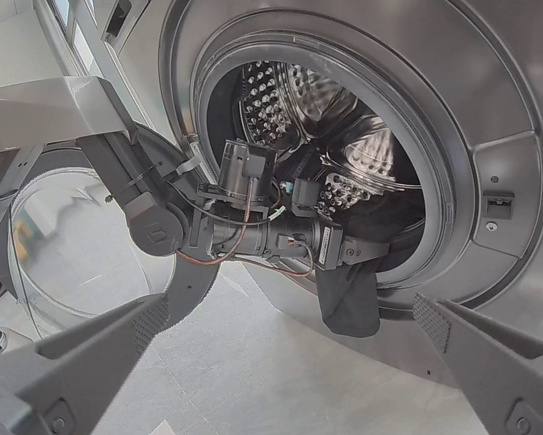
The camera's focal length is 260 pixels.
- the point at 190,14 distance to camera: 8 inches.
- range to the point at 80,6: 64 inches.
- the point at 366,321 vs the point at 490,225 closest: The point at 490,225.
